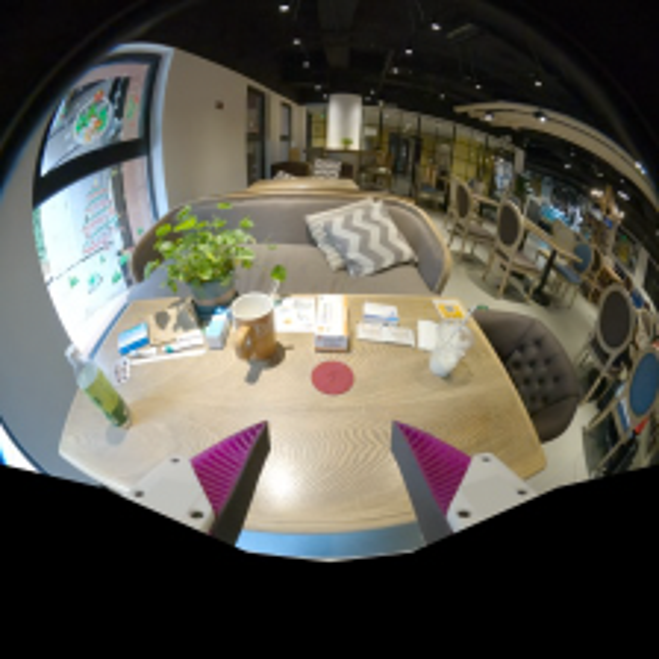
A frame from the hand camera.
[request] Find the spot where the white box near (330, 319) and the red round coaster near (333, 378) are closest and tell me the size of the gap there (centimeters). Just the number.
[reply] 3
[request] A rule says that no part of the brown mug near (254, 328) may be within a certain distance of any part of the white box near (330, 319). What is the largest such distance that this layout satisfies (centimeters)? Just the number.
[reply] 9
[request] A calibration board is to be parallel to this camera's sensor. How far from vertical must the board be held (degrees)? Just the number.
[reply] 41
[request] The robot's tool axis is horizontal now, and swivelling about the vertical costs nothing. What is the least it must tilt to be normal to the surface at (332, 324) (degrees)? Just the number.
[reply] 89
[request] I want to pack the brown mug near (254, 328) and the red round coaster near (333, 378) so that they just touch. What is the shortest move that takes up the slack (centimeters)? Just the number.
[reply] 9
